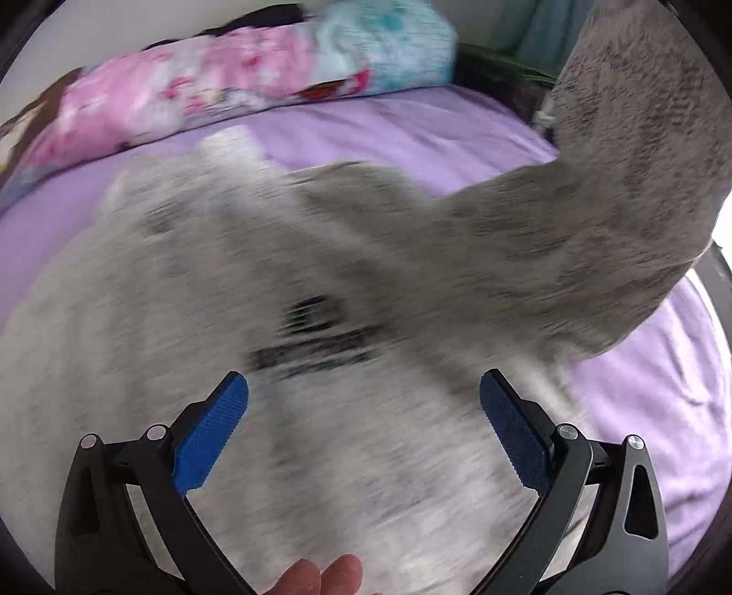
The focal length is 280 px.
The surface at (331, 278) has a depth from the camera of 21 centimetres.
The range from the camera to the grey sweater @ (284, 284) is 21 centimetres.
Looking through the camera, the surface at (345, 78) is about 44 centimetres away.
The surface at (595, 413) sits 18 centimetres from the camera.
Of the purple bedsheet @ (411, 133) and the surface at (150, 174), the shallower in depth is the surface at (150, 174).
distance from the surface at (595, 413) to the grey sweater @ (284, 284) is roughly 30 centimetres
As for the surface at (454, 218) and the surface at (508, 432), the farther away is the surface at (454, 218).
